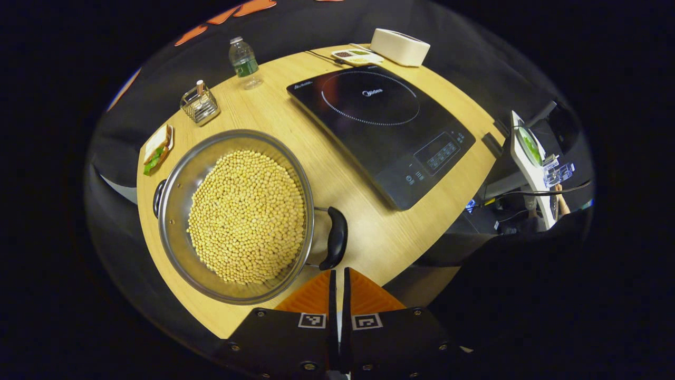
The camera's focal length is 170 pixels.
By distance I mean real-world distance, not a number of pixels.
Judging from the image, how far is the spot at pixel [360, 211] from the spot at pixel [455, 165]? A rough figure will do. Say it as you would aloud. Two hundred twenty-five millimetres
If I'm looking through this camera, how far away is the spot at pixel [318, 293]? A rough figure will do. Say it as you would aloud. Ninety-six millimetres
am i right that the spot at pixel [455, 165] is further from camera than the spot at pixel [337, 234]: Yes
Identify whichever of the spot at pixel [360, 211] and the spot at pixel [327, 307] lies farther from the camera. The spot at pixel [360, 211]
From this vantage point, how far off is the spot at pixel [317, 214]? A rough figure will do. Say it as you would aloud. Two hundred forty-two millimetres
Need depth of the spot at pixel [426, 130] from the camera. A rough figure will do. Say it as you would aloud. Two hundred forty-two millimetres
